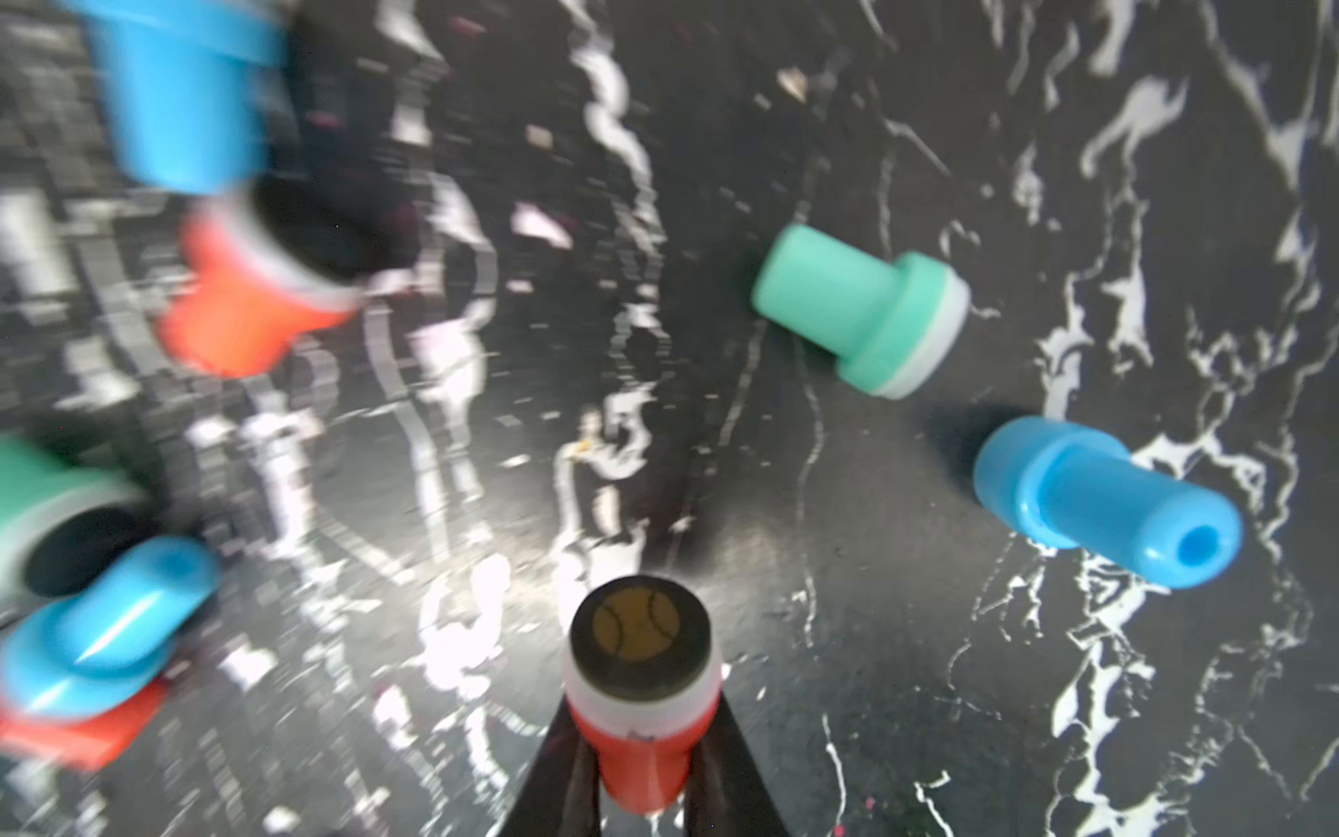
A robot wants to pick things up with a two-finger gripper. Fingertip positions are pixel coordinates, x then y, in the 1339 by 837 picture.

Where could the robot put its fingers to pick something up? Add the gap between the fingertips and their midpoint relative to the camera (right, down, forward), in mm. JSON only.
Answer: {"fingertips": [[782, 412], [880, 185]], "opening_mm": 48, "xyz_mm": [39, -24, 102]}

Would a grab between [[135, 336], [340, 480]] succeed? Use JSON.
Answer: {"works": false, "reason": "slips"}

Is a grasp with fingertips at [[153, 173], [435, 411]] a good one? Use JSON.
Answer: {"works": true}

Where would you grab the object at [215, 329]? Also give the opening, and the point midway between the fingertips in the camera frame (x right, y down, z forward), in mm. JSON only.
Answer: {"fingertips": [[168, 203], [428, 382]], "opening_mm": 60, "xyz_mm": [-74, -25, 100]}

